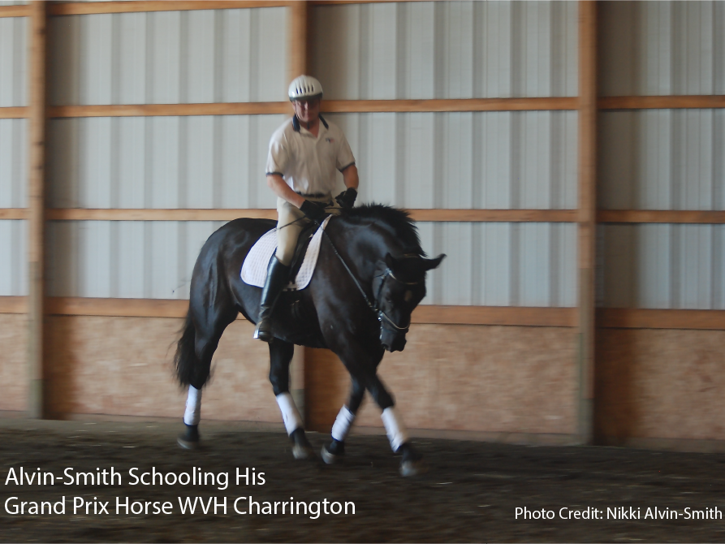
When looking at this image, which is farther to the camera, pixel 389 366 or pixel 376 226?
pixel 389 366

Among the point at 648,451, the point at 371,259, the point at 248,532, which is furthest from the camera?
the point at 648,451

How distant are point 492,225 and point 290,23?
2.26 metres

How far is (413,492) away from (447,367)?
11.6ft

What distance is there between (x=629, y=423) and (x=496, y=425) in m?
1.01

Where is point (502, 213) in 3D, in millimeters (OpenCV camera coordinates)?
(1080, -453, 10931)

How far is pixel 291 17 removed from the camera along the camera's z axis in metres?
11.2

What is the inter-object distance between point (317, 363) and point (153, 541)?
17.1 feet

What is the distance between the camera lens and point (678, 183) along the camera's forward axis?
10.8 meters

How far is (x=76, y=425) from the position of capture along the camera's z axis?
11.4m

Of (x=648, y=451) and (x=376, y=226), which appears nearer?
(x=376, y=226)

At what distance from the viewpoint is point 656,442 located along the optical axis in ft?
35.2

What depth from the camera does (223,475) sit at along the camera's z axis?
8.18m

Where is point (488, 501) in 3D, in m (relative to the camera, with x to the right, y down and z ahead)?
(0.65, 1.18, 7.31)

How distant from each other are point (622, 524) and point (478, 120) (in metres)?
4.91

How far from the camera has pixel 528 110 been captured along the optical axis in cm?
1094

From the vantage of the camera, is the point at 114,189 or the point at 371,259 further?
the point at 114,189

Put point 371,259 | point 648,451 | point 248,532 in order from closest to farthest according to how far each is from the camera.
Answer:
point 248,532
point 371,259
point 648,451

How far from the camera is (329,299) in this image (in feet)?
26.9

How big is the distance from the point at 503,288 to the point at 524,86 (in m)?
1.57

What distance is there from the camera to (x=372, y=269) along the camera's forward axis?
25.9ft

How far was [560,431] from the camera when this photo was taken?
10778 millimetres

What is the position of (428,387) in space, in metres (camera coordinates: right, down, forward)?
(0.51, 0.90, 11.04)
